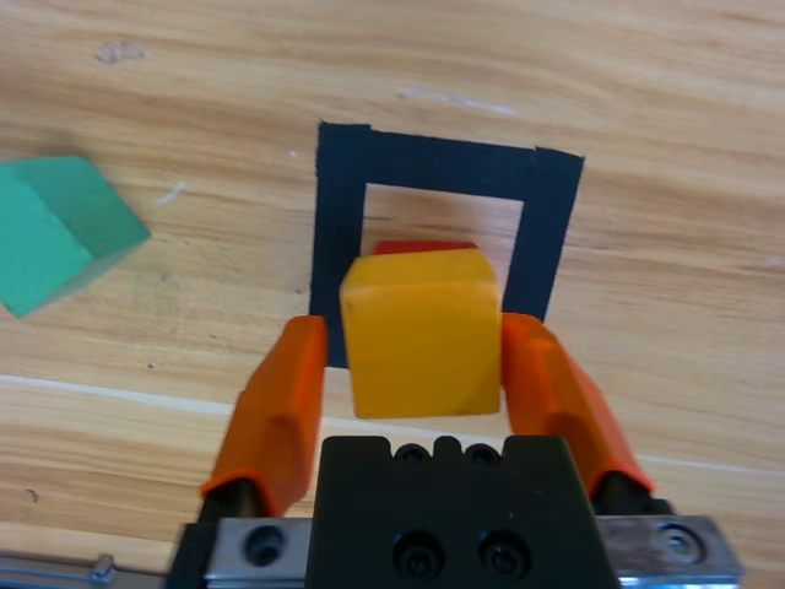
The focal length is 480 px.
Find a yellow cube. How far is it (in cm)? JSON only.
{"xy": [421, 312], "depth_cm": 12.2}
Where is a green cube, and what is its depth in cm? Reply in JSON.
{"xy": [66, 226], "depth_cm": 15.9}
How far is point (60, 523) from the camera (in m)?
0.256
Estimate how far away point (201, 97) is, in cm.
18.1
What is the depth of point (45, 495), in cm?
25.0
